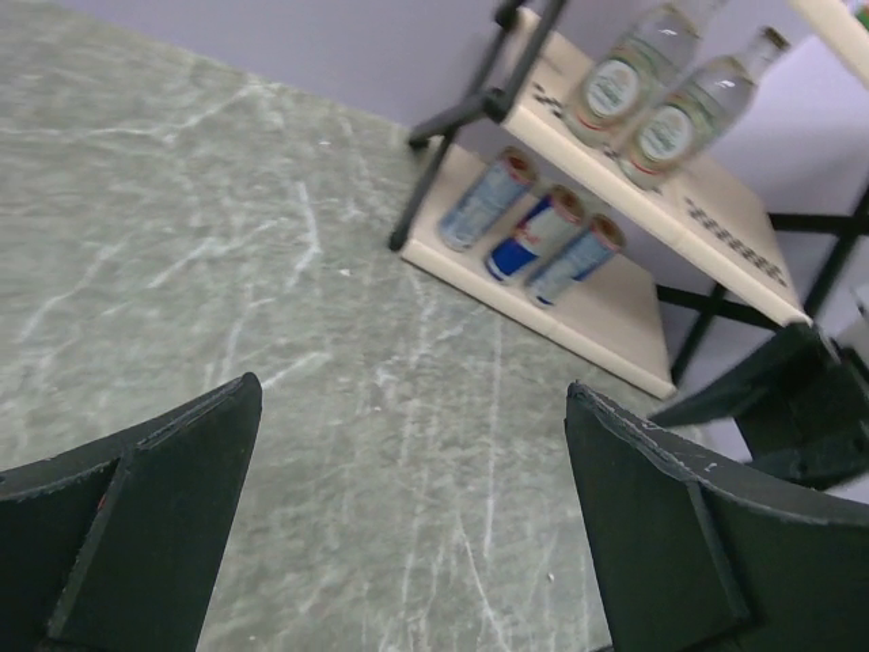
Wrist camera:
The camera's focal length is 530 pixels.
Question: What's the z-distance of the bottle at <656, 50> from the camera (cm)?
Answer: About 46.9 cm from the camera.

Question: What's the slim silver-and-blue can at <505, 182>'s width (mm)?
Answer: Something like 50 mm.

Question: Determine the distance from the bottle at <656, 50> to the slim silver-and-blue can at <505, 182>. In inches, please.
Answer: It's about 7.3 in.

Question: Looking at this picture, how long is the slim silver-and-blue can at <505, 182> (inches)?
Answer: Around 5.5 in long.

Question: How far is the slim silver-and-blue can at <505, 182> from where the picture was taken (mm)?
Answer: 582 mm.

